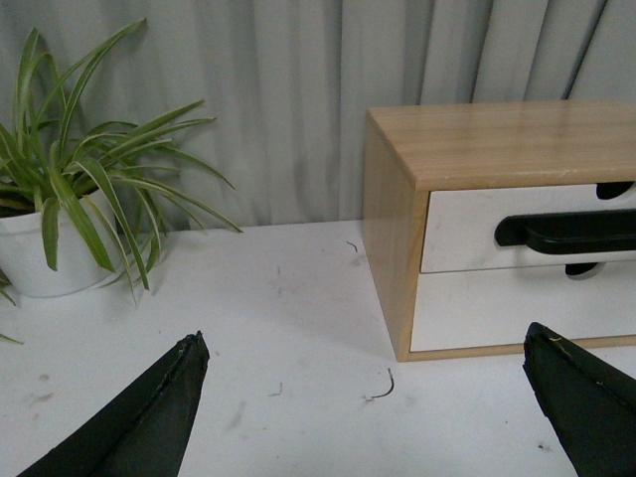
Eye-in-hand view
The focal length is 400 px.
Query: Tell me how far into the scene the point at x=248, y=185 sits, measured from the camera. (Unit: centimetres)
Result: Around 64.3 cm.
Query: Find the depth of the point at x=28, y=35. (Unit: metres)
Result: Around 0.509 m.
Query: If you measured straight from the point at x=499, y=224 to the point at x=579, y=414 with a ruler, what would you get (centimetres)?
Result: Around 27.2 cm.
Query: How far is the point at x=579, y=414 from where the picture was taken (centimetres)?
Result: Around 8.2 cm.
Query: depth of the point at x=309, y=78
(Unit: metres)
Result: Around 0.557 m.
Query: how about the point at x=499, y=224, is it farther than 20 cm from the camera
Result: Yes.
